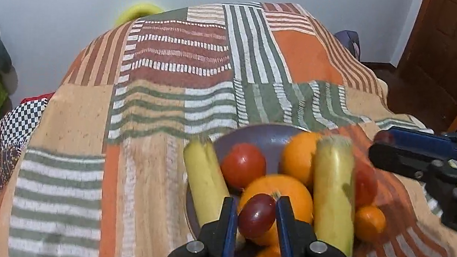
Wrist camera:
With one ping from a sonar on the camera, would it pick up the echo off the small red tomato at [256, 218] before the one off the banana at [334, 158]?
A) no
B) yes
B
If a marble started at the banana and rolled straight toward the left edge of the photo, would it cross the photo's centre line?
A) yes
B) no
A
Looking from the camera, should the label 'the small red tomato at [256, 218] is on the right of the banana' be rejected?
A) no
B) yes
B
